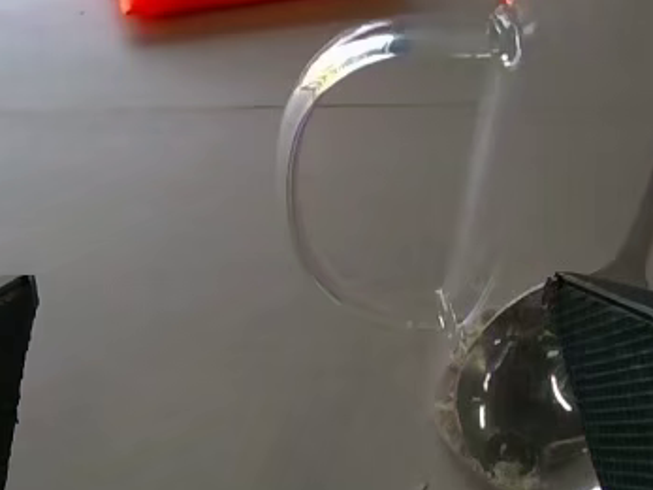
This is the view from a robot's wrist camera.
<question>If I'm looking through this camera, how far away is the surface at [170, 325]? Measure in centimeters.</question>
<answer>About 20.7 cm</answer>
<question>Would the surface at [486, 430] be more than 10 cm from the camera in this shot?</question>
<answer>Yes</answer>
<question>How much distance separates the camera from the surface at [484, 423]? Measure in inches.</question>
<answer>About 7.0 in</answer>
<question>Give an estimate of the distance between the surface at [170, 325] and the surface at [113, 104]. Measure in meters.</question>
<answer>About 0.160 m</answer>
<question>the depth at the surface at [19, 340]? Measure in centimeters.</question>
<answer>About 9.2 cm</answer>
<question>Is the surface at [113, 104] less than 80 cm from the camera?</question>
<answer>Yes</answer>
